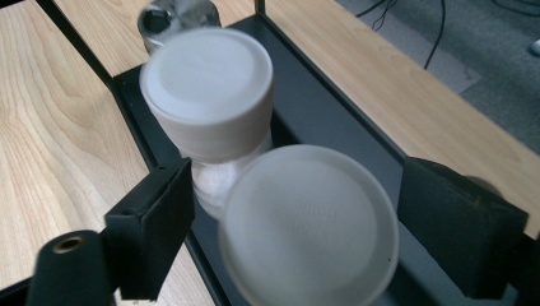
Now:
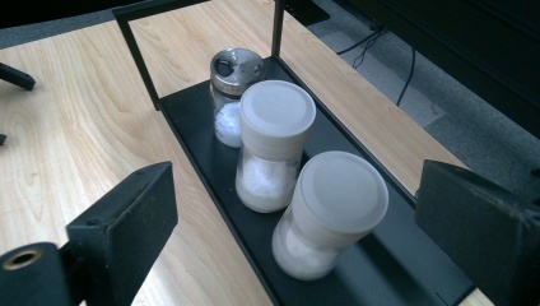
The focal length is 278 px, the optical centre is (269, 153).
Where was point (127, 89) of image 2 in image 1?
[79, 68]
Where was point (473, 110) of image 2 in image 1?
[515, 71]
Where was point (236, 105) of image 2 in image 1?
hidden
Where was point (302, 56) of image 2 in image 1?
[297, 12]
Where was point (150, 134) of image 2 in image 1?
[102, 122]
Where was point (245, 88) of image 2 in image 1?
hidden
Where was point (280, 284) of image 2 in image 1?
out of view
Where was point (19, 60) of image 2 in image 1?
out of view
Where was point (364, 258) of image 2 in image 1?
hidden
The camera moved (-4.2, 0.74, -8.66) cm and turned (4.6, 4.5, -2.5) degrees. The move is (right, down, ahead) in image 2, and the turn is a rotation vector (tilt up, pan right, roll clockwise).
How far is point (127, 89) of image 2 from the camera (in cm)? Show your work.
In image 1: (79, 68)
Lens distortion: small
Without the rotation = (79, 68) rotated by (-4.6, -4.5, 2.5) degrees = (54, 79)
Shift in x = 54 - 127 = -73 px
Pixels from centre = 54 - 269 = -215 px
Depth = (focal length * move right - pixels from centre * move ahead) / shift = (278 * (-4.2) - (-215) * (-8.66)) / (-73) = (-1167.6 - 1861.9) / (-73) = -3029.5 / (-73) = 41.5 cm
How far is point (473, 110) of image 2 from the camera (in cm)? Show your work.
In image 1: (515, 71)
Lens distortion: small
Without the rotation = (515, 71) rotated by (-4.6, -4.5, 2.5) degrees = (477, 108)
Shift in x = 477 - 473 = 4 px, too small to triangulate
Depth by eye ~ 143.1 cm
